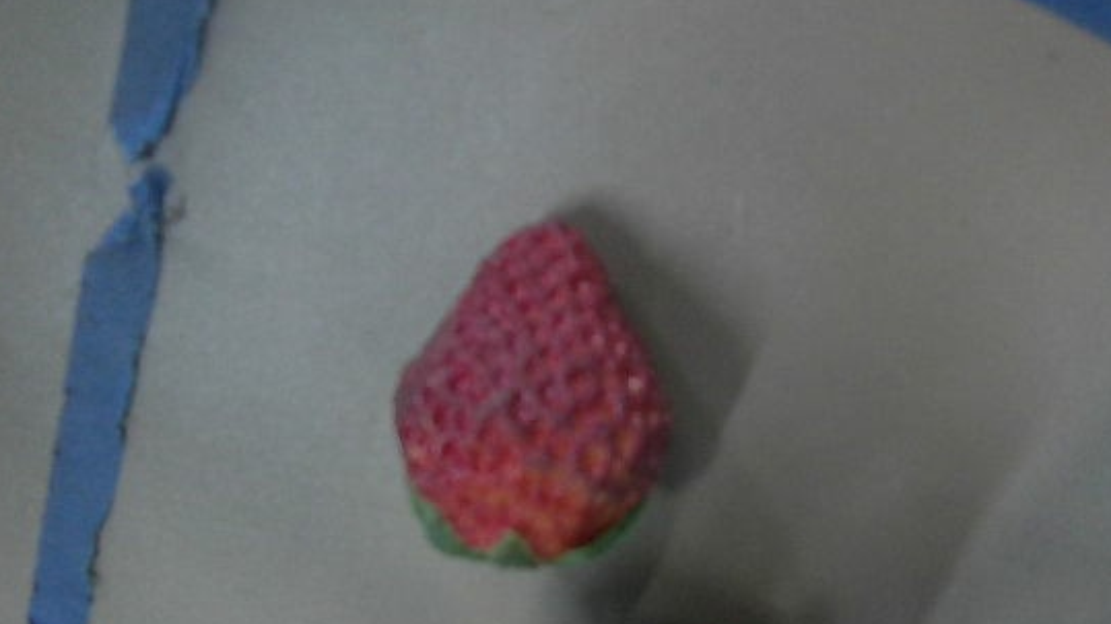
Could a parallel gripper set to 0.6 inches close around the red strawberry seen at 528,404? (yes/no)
no
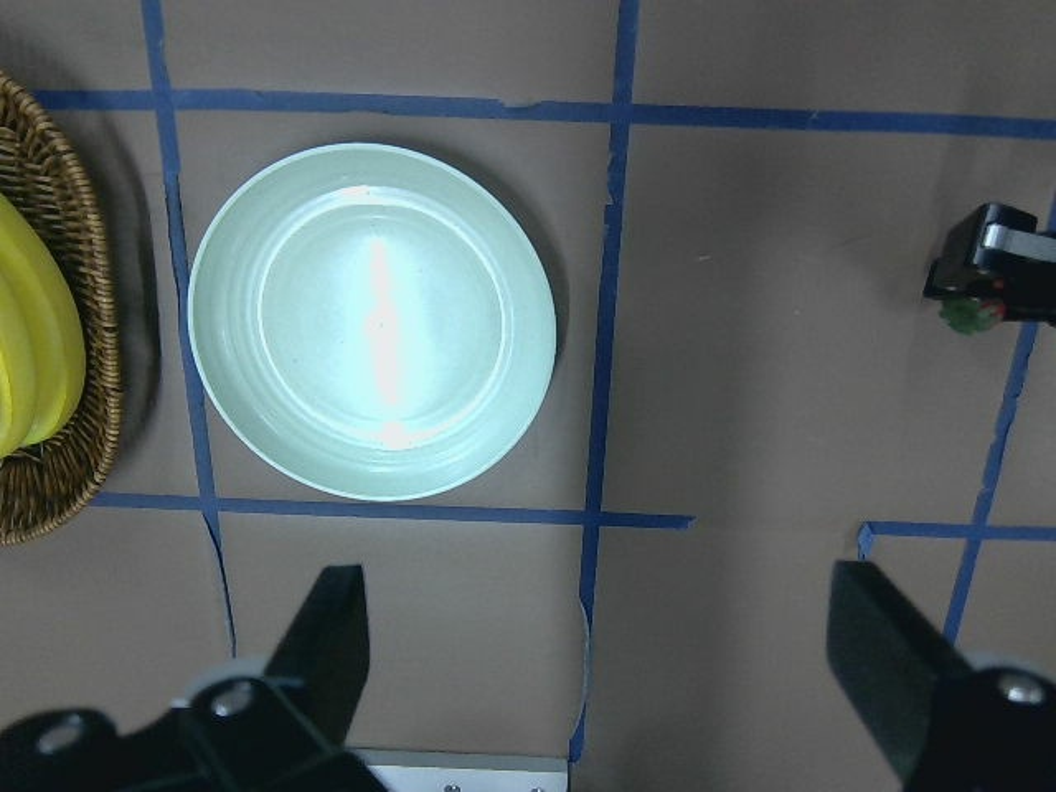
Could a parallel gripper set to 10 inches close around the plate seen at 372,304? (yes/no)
yes
